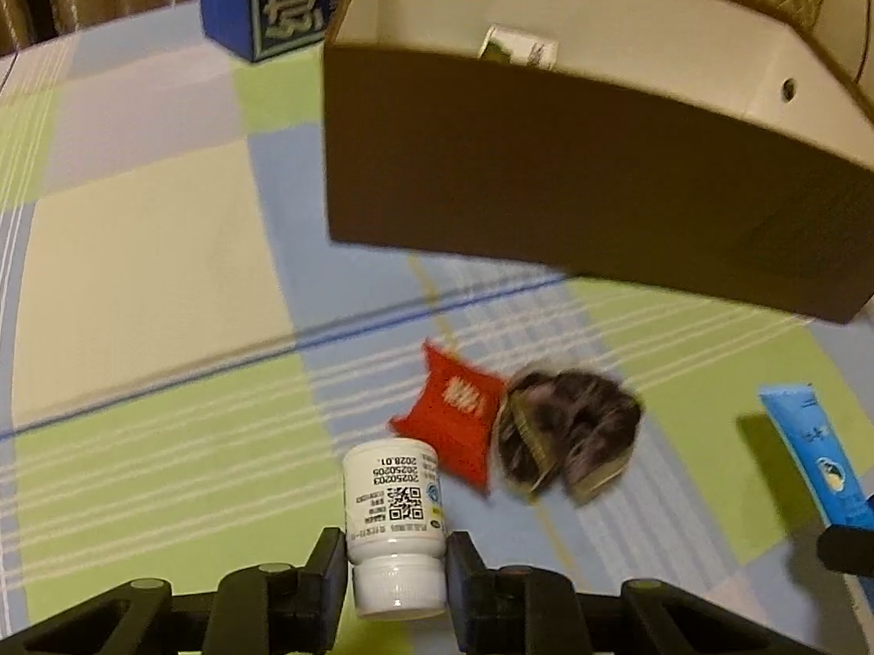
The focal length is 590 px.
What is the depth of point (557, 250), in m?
0.290
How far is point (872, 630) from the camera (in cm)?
20.4
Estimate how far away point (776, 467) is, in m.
0.250
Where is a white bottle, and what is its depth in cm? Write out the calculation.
Pixel: (392, 524)
Edge pixels: (384, 438), (405, 618)
Apparent size = √((405 − 384)² + (618 − 438)²) = 181 px
True size ≈ 4.7 cm
Depth = focal length × true size ÷ apparent size = 590 × 4.7 ÷ 181 = 15.3 cm
